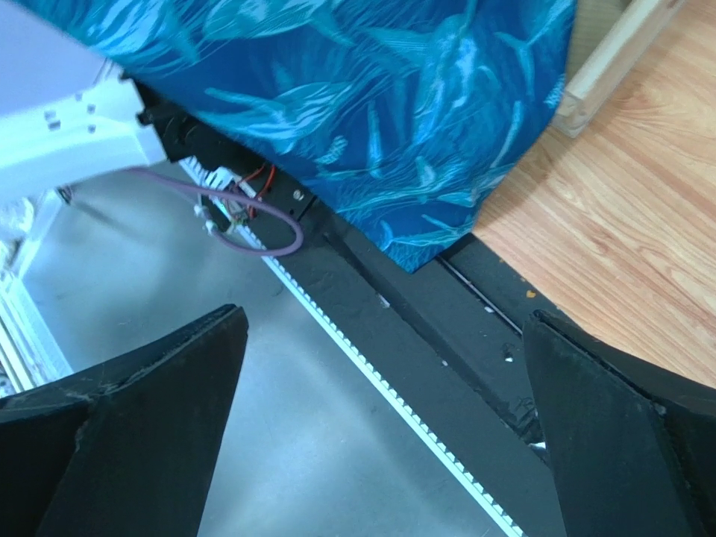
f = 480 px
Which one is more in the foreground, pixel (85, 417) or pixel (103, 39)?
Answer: pixel (85, 417)
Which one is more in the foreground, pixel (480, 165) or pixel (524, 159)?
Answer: pixel (480, 165)
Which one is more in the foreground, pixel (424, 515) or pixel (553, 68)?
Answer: pixel (553, 68)
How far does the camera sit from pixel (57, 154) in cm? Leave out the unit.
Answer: 37.4
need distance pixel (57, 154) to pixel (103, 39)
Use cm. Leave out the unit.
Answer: 22.3
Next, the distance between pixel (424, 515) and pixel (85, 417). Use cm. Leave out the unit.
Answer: 41.5
